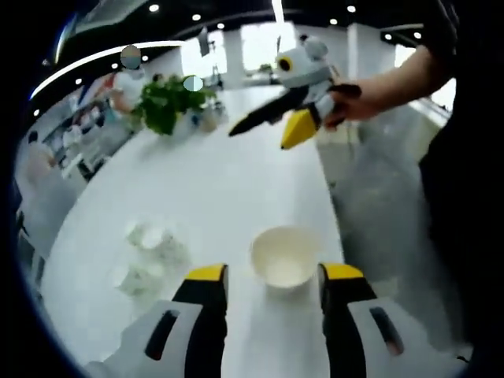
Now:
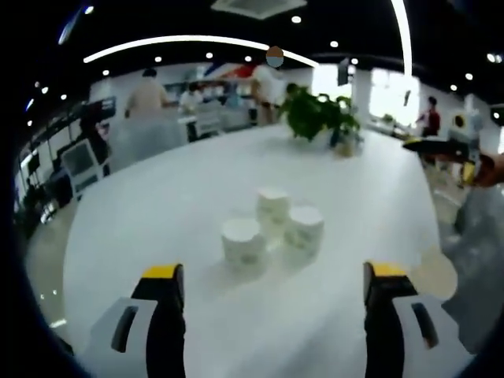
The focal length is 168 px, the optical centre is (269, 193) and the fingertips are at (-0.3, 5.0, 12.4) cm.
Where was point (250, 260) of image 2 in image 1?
[139, 290]
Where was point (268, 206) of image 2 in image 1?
[133, 240]
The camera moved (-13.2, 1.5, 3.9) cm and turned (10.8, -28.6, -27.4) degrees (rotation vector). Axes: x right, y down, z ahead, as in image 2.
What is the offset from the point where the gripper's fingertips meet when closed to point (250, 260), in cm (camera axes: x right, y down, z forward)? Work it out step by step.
Same point in image 1: (139, 290)
Lens distortion: too large to triangulate
Depth ≈ 19.9 cm
Right of the camera ≈ -2.4 cm
Down from the camera ≈ 8.4 cm
Offset = (right, down, depth) - fingertips = (-2.4, 8.4, 19.9) - (-0.3, 5.0, 12.4) = (-2.1, 3.4, 7.5) cm
Is that point where the fingertips would close? no
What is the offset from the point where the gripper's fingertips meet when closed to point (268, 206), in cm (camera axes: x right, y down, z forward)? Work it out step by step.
Same point in image 1: (133, 240)
Lens distortion: too large to triangulate
Depth ≈ 26.0 cm
Right of the camera = (x - centre x) · depth / focal length = (268 - 269) · 26.0 / 168 = -0.2 cm
Down from the camera = (y - centre y) · depth / focal length = (206 - 193) · 26.0 / 168 = 2.0 cm
Offset = (right, down, depth) - fingertips = (-0.2, 2.0, 26.0) - (-0.3, 5.0, 12.4) = (0.1, -3.0, 13.6) cm
Is that point where the fingertips would close? no
